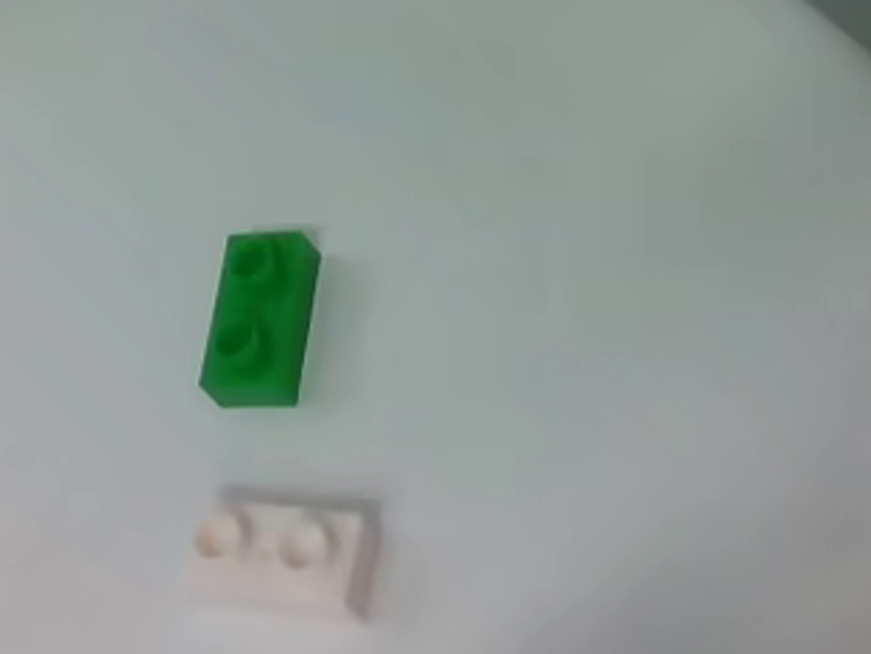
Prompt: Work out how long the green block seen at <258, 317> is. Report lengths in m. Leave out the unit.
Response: 0.033

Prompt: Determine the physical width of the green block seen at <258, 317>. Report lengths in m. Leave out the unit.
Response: 0.019

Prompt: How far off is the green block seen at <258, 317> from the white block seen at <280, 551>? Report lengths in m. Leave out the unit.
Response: 0.045

